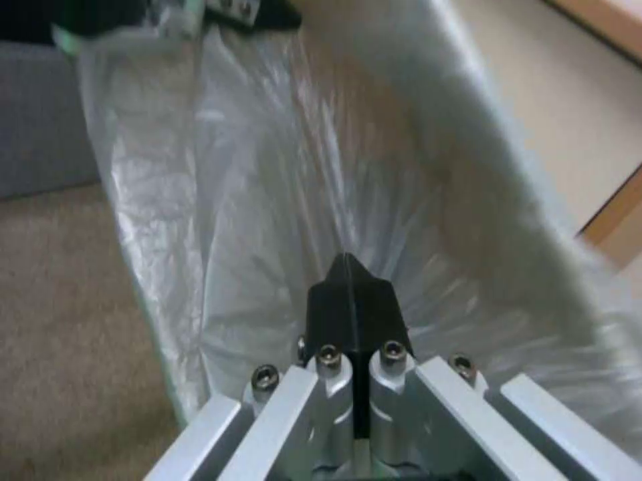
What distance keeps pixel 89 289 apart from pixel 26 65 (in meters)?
0.23

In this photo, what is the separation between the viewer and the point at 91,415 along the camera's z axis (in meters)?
0.39

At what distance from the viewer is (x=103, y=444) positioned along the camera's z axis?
373mm

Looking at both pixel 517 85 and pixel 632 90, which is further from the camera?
pixel 517 85

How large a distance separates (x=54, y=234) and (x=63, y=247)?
0.02m

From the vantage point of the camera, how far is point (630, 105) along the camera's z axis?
214 mm

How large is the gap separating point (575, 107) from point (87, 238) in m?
0.61

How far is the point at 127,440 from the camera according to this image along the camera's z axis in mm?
381

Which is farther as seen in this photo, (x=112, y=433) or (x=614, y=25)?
(x=112, y=433)

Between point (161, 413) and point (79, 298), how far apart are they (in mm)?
174

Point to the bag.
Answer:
[268, 201]

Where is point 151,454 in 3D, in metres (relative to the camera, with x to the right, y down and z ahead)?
(-0.200, 0.189, 0.380)

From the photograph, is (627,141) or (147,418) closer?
(627,141)

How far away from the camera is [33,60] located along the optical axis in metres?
0.40

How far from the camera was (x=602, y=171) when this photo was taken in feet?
0.76

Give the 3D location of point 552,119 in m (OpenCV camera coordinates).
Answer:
(0.183, -0.073, 0.253)

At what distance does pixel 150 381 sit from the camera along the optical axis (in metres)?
0.42

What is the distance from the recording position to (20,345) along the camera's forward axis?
39.9cm
